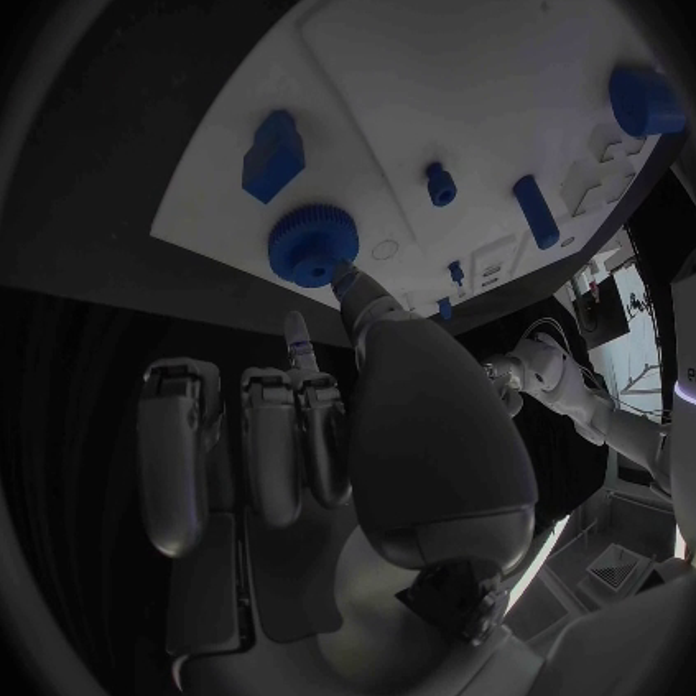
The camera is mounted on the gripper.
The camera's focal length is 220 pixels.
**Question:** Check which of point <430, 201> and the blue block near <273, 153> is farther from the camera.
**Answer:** Farther: point <430, 201>

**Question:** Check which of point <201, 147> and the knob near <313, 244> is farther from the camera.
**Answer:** Farther: the knob near <313, 244>

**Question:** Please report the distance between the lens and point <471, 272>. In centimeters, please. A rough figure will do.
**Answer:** I'd estimate 24 cm.

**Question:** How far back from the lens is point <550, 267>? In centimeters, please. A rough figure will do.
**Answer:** I'd estimate 29 cm.

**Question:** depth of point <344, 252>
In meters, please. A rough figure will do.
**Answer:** It's 0.14 m away.

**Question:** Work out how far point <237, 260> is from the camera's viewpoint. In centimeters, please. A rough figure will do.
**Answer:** That's 14 cm.

